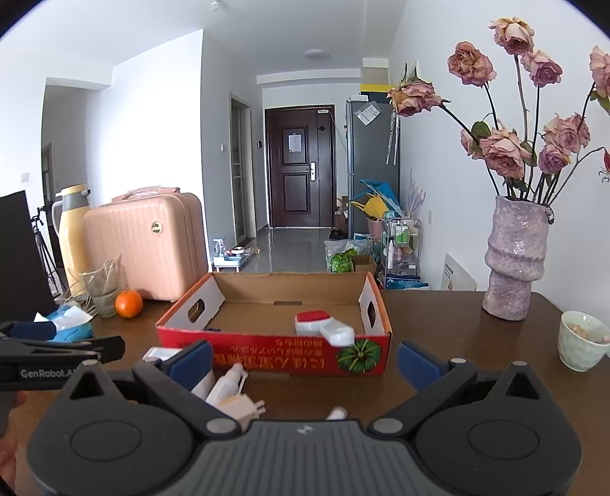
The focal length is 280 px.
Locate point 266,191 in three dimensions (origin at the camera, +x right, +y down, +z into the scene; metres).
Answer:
(-0.675, -1.432, 4.674)

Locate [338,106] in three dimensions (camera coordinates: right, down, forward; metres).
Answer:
(0.531, -2.731, 3.989)

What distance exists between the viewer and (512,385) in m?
0.066

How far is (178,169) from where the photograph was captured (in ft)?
8.391

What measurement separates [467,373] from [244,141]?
4289 millimetres

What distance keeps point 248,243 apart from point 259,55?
2726 millimetres

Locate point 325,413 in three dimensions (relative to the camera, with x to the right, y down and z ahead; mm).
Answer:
(23, 163, 307)

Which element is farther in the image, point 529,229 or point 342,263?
point 342,263

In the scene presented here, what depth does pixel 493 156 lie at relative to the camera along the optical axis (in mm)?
293

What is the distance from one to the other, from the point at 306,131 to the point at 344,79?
1.104 meters

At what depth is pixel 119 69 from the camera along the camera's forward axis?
2163 millimetres

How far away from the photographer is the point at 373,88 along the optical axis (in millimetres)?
2567

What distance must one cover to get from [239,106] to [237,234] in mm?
1824

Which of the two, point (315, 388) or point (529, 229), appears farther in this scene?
point (529, 229)

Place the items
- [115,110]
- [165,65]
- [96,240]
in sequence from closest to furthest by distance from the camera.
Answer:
[96,240], [165,65], [115,110]

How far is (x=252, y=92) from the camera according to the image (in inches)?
145.05

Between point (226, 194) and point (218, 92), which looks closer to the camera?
point (218, 92)

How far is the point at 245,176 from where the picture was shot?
388.4 centimetres

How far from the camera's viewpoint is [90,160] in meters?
2.607

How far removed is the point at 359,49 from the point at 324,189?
7.803 feet

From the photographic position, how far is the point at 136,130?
2431 mm

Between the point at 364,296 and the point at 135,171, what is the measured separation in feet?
10.281

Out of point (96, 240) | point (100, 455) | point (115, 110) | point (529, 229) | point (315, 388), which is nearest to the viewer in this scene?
point (100, 455)
